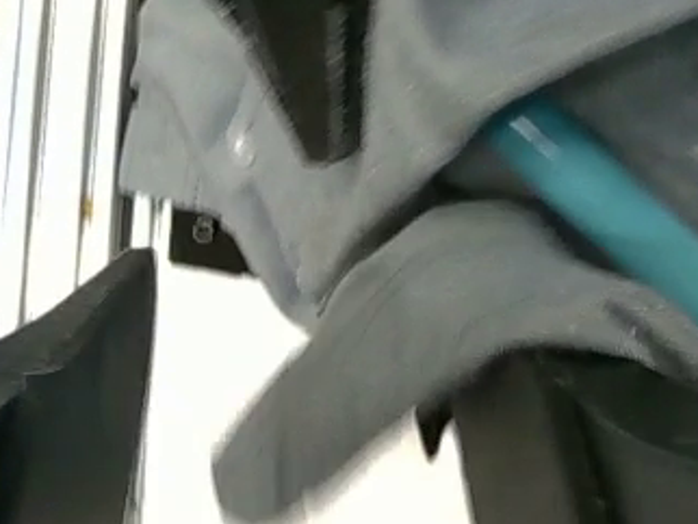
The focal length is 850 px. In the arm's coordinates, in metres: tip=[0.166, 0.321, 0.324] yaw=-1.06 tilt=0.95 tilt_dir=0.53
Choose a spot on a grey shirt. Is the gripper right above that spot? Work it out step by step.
Grey shirt: pixel (415, 282)
Going straight down, the gripper lands at: (314, 236)
Offset right in the picture ≈ 0.018 m
Offset up in the picture ≈ -0.001 m
Picture right, in the arm's axes = (cos(yaw), sin(yaw)) = (cos(-1.06), sin(-1.06)) = (0.489, -0.872)
Picture up, in the arm's axes = (-sin(yaw), cos(yaw)) = (0.872, 0.489)
Move = offset right * picture right + offset up * picture up = 0.018 * (0.489, -0.872) + (-0.001) * (0.872, 0.489) = (0.008, -0.016) m
Target = tip + move = (0.166, 0.321) + (0.008, -0.016) = (0.174, 0.305) m
Length of the move = sqrt(0.008^2 + (-0.016)^2) = 0.018 m
Lined up (within 0.02 m)? 0.018 < 0.02, so yes
